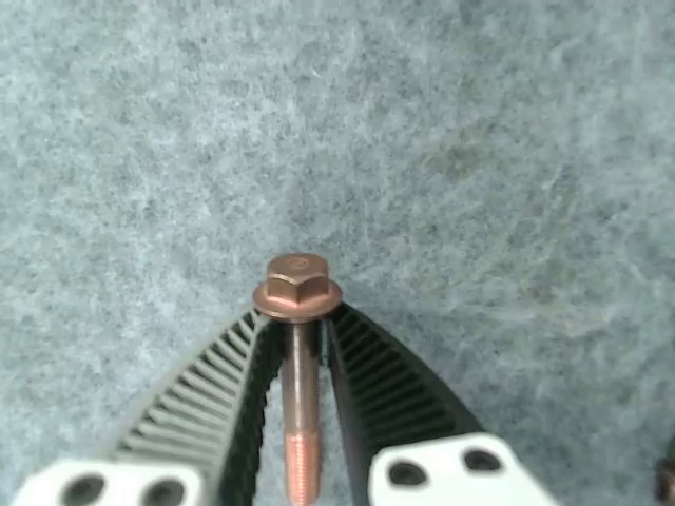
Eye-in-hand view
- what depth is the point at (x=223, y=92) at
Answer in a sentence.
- Along the camera's viewing axis, the point at (x=223, y=92) is 0.150 m out.
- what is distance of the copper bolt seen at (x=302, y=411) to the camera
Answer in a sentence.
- Along the camera's viewing axis, the copper bolt seen at (x=302, y=411) is 0.124 m out.
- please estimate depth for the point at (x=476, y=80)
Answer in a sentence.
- The depth of the point at (x=476, y=80) is 0.142 m.
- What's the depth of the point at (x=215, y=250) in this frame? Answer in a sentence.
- The depth of the point at (x=215, y=250) is 0.152 m.
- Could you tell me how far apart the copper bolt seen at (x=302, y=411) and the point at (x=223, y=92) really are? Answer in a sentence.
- Between the copper bolt seen at (x=302, y=411) and the point at (x=223, y=92), the distance is 0.099 m.
